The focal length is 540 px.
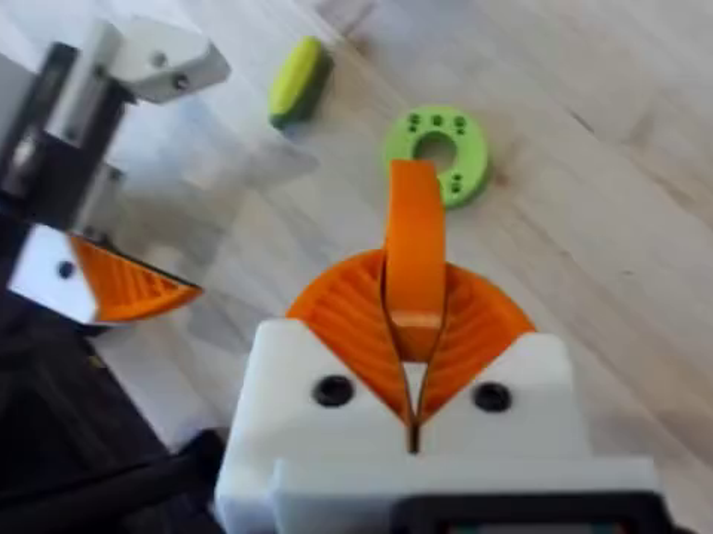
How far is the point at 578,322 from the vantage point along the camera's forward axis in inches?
16.24

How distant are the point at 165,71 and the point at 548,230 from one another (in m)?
0.30

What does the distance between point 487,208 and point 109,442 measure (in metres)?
1.44

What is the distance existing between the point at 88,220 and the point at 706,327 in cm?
43.5

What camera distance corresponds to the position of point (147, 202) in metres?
0.52

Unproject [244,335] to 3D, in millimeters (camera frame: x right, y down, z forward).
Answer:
(-95, 59, 474)

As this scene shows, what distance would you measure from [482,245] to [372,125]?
147 millimetres

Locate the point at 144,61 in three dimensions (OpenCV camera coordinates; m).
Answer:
(-0.123, -0.121, 0.327)

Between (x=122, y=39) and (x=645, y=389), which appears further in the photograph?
(x=645, y=389)

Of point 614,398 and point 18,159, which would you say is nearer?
point 18,159

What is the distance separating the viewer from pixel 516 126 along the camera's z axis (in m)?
0.46

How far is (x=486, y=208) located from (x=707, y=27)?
245 mm

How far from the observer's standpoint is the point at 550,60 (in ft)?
1.51

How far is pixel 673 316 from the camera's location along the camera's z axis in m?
0.40

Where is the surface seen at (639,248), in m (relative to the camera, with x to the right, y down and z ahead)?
(0.223, -0.015, 0.413)

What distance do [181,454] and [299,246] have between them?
0.19 metres

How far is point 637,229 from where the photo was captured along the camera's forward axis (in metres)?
0.42

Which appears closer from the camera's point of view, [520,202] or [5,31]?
[520,202]

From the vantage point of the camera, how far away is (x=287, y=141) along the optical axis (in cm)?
49.9

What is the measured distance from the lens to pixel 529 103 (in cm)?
45.6

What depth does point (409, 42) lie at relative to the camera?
1.612 feet

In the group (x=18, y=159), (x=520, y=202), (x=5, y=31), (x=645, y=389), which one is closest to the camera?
(x=18, y=159)

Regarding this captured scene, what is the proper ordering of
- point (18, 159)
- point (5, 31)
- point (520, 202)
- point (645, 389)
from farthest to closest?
point (5, 31) > point (520, 202) > point (645, 389) > point (18, 159)
